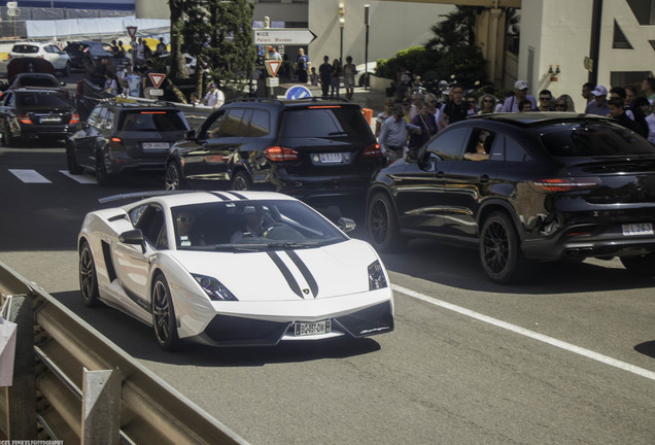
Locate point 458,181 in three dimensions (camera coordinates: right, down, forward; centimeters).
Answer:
(154, -48, 1159)

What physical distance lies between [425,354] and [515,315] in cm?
175

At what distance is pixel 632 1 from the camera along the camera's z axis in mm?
26406

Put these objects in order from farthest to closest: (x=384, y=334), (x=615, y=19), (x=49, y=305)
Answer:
(x=615, y=19), (x=384, y=334), (x=49, y=305)

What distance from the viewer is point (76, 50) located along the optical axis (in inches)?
2618

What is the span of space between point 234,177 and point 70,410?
451 inches

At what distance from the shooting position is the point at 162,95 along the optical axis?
35.9m

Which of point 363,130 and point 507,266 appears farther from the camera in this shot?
point 363,130

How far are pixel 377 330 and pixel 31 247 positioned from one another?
23.2 feet

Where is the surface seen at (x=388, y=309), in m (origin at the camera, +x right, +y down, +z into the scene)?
(0.49, 0.70, 7.97)

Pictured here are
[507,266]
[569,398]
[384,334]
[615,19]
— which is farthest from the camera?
[615,19]

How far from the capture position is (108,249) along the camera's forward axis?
9.27 meters

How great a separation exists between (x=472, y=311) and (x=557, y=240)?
1300 mm

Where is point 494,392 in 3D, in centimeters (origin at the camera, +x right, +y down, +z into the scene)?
(116, 118, 686)

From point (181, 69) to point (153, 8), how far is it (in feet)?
103

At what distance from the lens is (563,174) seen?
1009 cm

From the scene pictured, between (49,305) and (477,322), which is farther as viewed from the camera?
(477,322)

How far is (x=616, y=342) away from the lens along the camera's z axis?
27.3 ft

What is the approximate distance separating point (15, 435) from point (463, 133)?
7.98 metres

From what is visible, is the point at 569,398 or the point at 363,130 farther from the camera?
the point at 363,130

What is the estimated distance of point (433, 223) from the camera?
479 inches

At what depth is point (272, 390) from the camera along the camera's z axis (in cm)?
685

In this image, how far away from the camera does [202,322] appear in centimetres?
740
